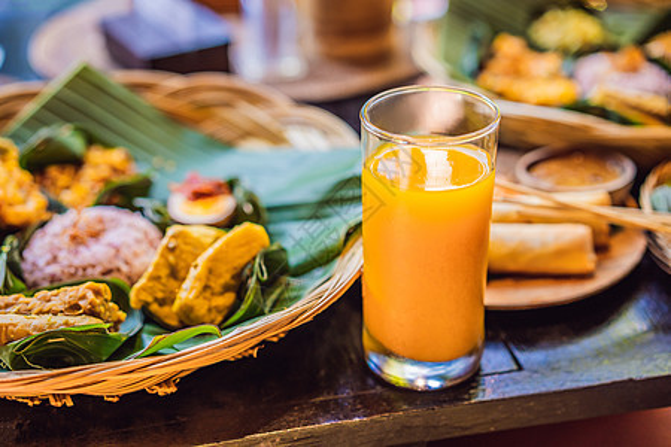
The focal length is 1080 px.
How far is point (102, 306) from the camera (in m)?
0.555
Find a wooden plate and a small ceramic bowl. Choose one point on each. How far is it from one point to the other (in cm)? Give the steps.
Wooden plate: at (564, 286), depth ~ 60.0 cm
Small ceramic bowl: at (573, 151), depth ~ 72.5 cm
Difference across the image ~ 9.0 cm
Depth difference = 72.5 - 60.0 = 12.5 cm
Distance = sqrt(difference across the image**2 + depth difference**2) = sqrt(9.0**2 + 12.5**2) = 15.4 cm
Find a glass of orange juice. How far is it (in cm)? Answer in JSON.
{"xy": [427, 233], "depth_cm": 51.1}
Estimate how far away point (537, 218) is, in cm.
63.5
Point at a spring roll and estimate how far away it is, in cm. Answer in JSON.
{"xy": [552, 218], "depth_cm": 63.2}
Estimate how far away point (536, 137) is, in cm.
74.3
